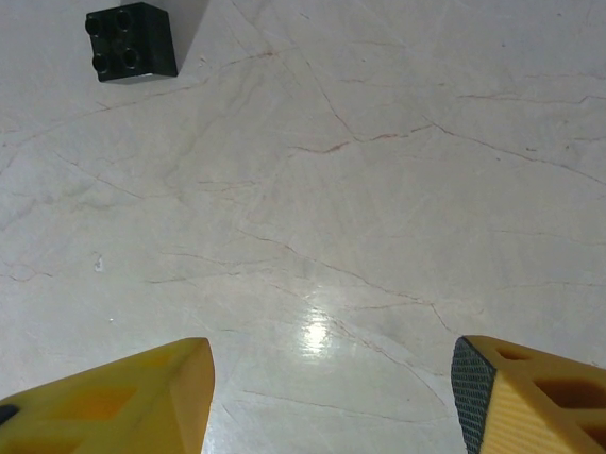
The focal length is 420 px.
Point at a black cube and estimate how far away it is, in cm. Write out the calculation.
Location: (132, 44)
Edges: (92, 50), (170, 37)
Apparent size = √((170 - 92)² + (50 - 37)²) = 79 px
Real size ≈ 3.6 cm
Depth = focal length · real size / apparent size = 420 · 3.6 / 79 = 19.1 cm
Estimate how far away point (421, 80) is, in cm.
18.3
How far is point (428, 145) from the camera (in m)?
0.19
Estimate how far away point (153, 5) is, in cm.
20.4
